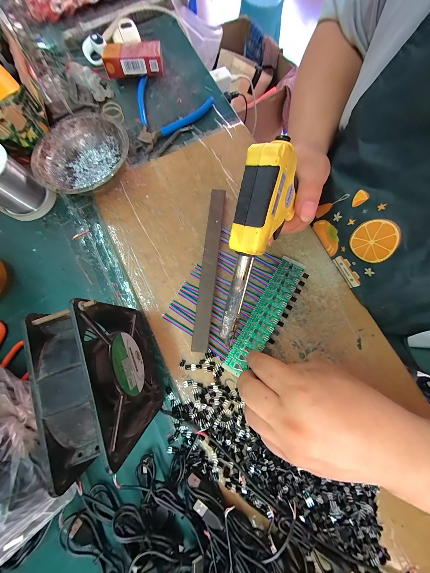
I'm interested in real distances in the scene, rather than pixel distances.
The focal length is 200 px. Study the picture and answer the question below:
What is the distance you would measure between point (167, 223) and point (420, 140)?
0.883ft

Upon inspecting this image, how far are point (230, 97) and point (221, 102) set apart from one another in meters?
0.13

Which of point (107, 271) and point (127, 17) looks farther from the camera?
point (127, 17)

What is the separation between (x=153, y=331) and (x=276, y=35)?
201.7 centimetres

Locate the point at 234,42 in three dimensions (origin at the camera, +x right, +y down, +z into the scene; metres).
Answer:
(0.091, -1.143, 0.915)

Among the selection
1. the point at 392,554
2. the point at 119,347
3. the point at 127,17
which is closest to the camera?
the point at 119,347

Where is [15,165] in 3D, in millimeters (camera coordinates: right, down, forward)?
(-259, -157, 253)

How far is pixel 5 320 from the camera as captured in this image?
0.837ft

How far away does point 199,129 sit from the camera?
0.32m

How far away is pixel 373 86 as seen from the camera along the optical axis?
184 mm

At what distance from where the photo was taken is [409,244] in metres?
0.18

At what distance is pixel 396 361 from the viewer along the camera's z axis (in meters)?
0.25

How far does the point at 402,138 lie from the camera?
176 mm

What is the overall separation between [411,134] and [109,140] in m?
0.36

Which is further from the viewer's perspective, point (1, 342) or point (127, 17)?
point (127, 17)

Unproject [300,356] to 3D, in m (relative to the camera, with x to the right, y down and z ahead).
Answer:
(0.107, 0.087, 0.243)

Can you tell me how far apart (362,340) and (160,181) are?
0.35m

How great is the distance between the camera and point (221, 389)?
23.4cm

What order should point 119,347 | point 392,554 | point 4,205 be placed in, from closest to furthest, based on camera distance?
point 119,347 < point 392,554 < point 4,205

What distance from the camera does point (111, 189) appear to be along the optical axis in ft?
0.95

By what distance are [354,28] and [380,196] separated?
20.9cm

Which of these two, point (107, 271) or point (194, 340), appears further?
point (107, 271)

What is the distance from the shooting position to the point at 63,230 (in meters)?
0.28
